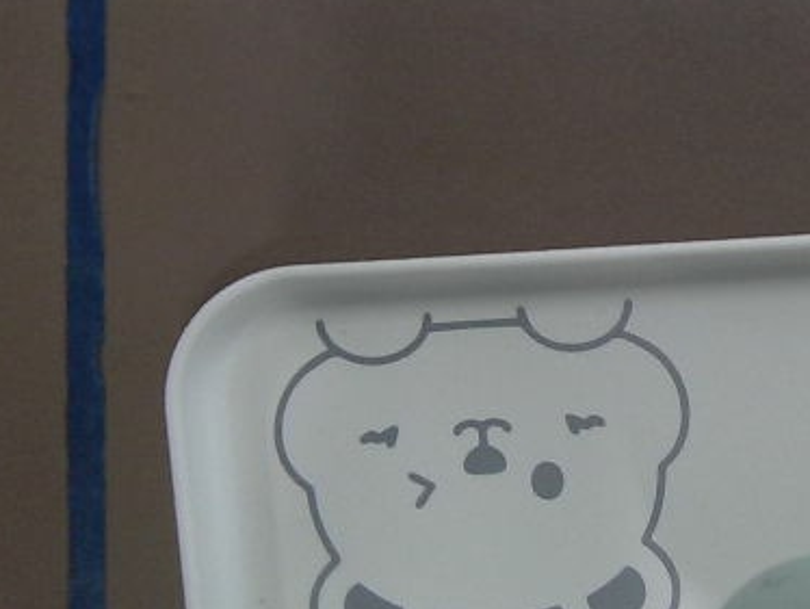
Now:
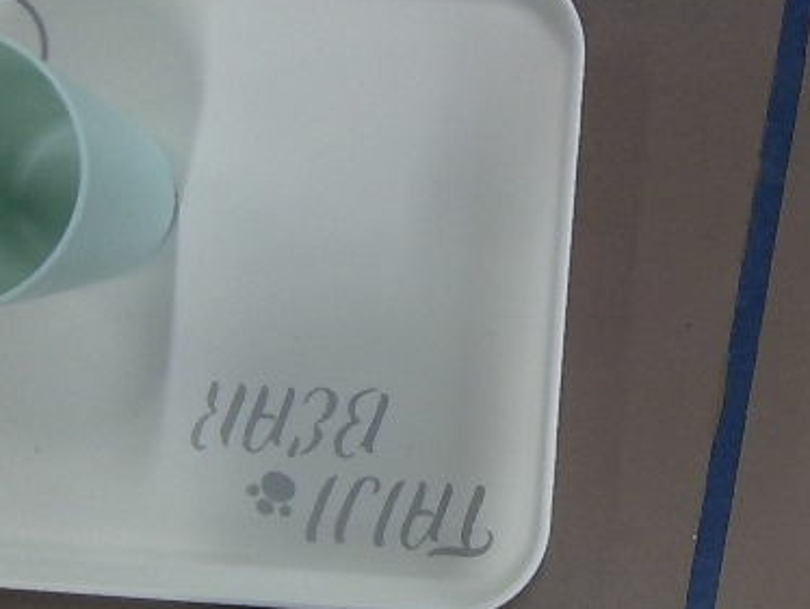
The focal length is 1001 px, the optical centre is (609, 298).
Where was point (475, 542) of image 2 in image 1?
out of view
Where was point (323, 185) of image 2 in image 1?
out of view
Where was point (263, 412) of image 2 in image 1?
out of view
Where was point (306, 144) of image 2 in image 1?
out of view
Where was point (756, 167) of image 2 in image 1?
out of view
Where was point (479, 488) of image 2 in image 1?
out of view
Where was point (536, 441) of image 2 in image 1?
out of view
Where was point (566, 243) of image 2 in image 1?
out of view
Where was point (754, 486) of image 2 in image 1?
out of view
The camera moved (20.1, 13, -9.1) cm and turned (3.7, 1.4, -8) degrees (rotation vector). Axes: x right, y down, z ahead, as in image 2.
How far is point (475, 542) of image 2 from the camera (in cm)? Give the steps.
Same point in image 1: out of view, so can't triangulate
Depth by eye ≈ 34.7 cm
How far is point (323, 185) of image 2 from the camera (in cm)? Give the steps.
Same point in image 1: out of view, so can't triangulate
Depth by eye ≈ 34.5 cm
